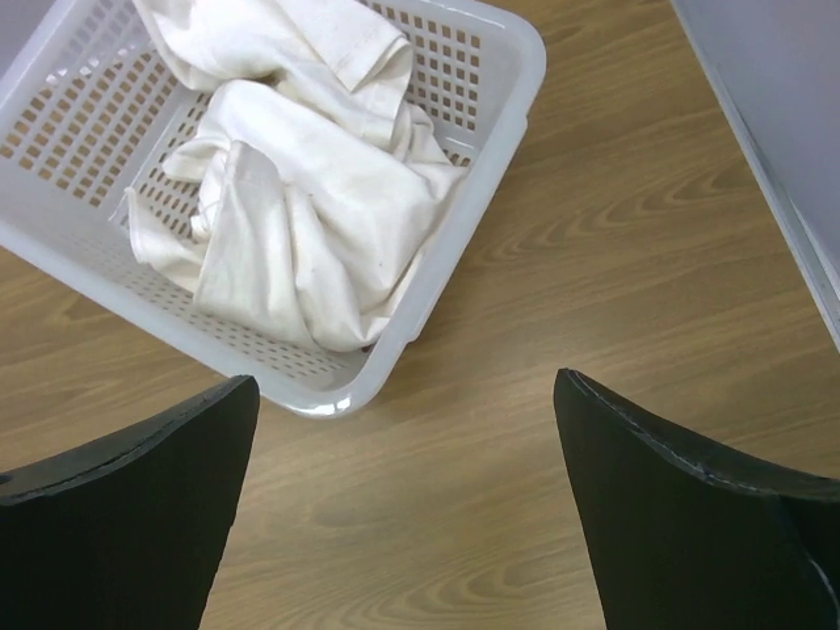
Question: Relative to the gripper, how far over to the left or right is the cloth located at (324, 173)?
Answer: left: 2.3 in

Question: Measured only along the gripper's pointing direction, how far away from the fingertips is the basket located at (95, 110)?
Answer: 11.9 in

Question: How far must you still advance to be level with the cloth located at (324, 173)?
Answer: 8.3 in

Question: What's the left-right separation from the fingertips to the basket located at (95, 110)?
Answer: left: 9.8 in

